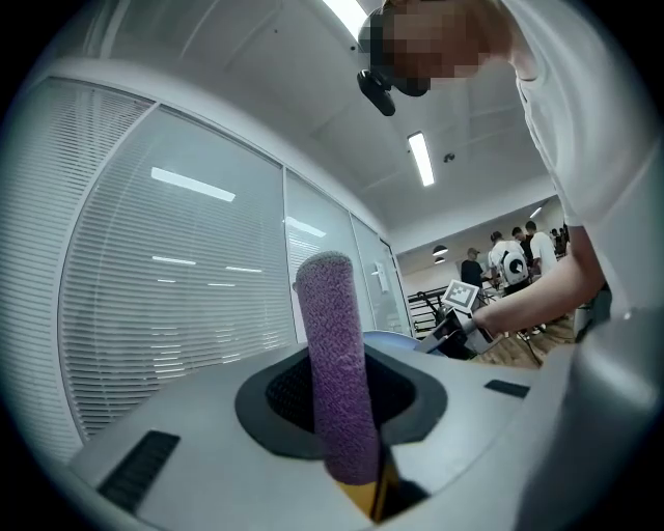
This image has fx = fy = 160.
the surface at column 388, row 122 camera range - 192 cm
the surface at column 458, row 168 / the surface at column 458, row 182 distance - 33 cm
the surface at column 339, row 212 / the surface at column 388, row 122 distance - 178 cm
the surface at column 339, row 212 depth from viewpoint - 190 cm
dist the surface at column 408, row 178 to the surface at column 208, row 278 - 387 cm
